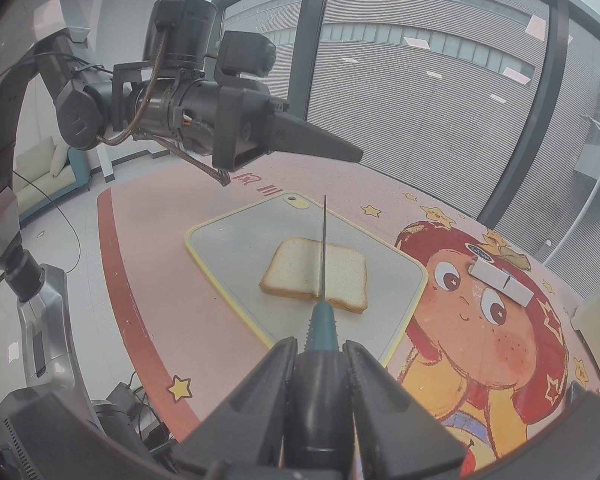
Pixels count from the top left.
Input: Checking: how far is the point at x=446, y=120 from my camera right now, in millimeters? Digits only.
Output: 782
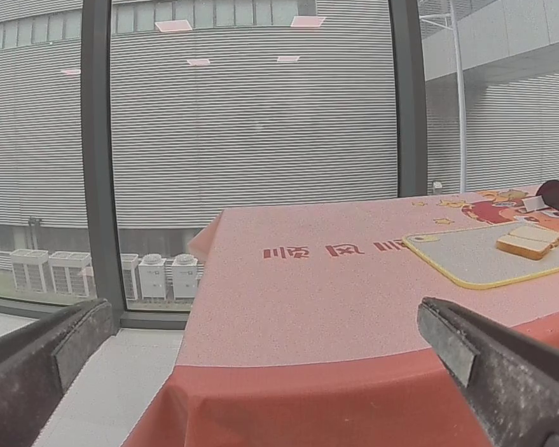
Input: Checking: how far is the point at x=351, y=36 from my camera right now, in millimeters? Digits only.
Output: 1390
